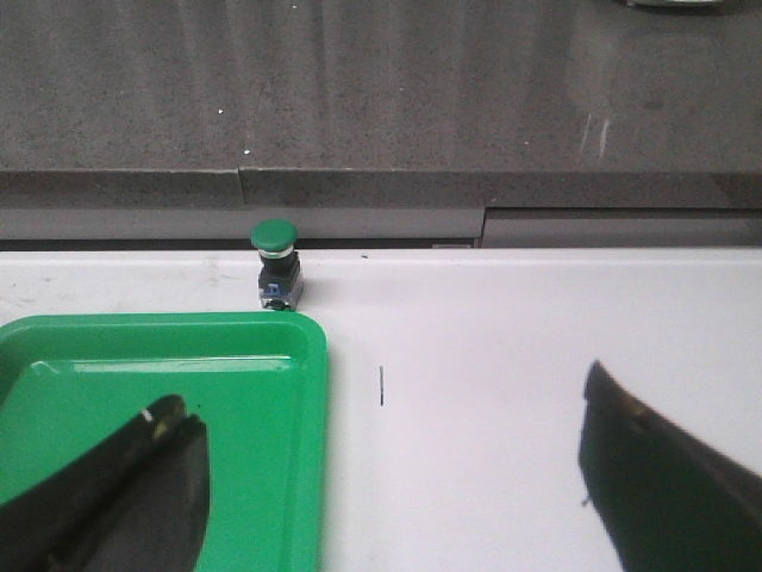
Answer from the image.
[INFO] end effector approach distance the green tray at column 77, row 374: 304 millimeters
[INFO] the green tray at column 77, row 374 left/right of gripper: Left
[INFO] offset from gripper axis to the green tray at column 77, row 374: Left by 238 millimeters, then down by 165 millimeters
